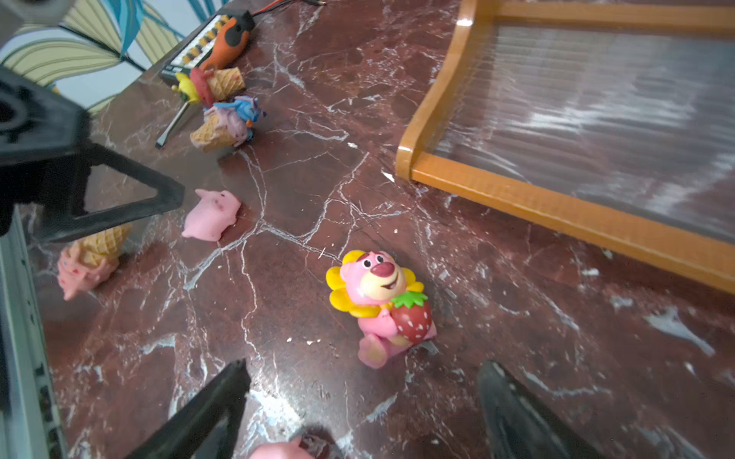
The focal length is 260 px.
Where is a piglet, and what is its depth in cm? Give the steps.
Location: (210, 217)
Edges: (205, 240), (218, 192)
Size in pixels = √((218 - 205)² + (240 - 192)²) = 50 px
Real size ≈ 4.0 cm
Distance = focal length · real size / size in pixels = 260 · 4.0 / 50 = 20.8 cm
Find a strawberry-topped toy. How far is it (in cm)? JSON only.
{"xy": [376, 289], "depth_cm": 14.2}
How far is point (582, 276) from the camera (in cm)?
15.0
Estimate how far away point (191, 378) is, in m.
0.184
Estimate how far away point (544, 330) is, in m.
0.144
